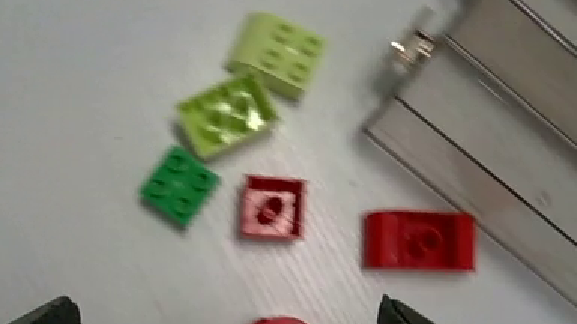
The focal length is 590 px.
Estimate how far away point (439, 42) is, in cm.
34.6
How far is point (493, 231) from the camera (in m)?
0.341
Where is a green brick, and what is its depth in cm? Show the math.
Pixel: (277, 50)
Edge pixels: (240, 36), (314, 73)
Size in pixels = sqrt((314 - 240)^2 + (73 - 36)^2) = 83 px
Physical size ≈ 4.5 cm
Depth = focal length * physical size / size in pixels = 590 * 4.5 / 83 = 32.0 cm
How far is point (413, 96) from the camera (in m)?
0.342
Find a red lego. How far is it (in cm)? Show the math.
Pixel: (404, 239)
Edge pixels: (365, 238), (473, 242)
Size in pixels = sqrt((473 - 365)^2 + (242 - 238)^2) = 108 px
Physical size ≈ 5.9 cm
Depth = focal length * physical size / size in pixels = 590 * 5.9 / 108 = 32.2 cm
